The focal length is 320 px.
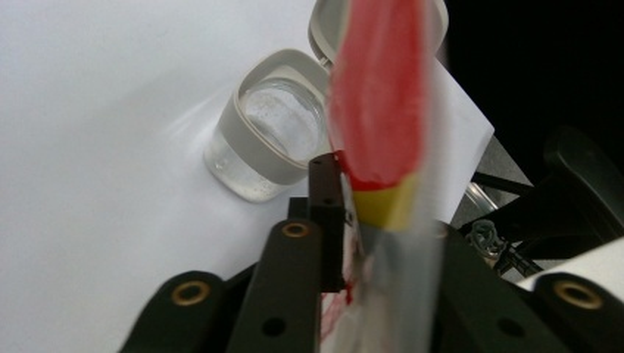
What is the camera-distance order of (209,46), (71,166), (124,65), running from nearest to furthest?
1. (71,166)
2. (124,65)
3. (209,46)

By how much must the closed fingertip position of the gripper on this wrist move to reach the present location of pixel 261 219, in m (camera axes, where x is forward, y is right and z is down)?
(0.164, -0.054, 0.035)

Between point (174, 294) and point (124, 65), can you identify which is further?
point (124, 65)

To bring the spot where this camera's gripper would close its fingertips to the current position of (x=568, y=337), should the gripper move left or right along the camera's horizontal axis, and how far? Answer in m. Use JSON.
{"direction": "right", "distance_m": 0.033}

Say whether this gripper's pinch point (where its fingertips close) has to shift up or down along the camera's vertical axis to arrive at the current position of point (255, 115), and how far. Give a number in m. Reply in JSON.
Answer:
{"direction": "up", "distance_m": 0.044}

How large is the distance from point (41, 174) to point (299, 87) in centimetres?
18.5

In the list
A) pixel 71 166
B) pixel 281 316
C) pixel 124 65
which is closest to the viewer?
pixel 281 316

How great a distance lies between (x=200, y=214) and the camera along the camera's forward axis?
0.254 m

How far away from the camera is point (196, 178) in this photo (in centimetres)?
26.0

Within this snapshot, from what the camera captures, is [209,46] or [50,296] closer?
[50,296]

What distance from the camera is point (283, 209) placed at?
0.287 meters

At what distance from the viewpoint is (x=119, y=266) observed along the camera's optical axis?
0.220 meters

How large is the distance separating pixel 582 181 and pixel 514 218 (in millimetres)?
124

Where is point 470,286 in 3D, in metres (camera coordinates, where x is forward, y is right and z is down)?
(0.058, 0.029, 0.020)

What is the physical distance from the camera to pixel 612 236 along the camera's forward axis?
15.21 inches

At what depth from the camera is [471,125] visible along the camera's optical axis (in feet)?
1.473

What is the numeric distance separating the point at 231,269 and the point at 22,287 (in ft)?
0.420

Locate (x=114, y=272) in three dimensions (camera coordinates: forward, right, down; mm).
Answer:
(218, -136, 66)

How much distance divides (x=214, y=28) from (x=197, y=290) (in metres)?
0.304

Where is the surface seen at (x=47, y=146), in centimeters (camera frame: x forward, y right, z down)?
(22.0, -18.3, -2.1)

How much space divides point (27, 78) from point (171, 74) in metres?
0.097

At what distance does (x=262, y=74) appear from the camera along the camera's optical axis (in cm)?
20.7

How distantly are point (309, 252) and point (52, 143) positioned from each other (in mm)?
241

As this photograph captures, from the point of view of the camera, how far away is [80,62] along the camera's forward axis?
24.4 centimetres

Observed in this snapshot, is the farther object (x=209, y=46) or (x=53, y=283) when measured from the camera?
(x=209, y=46)

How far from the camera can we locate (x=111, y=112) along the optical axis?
24.4 centimetres

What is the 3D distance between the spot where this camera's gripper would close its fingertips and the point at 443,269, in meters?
0.054
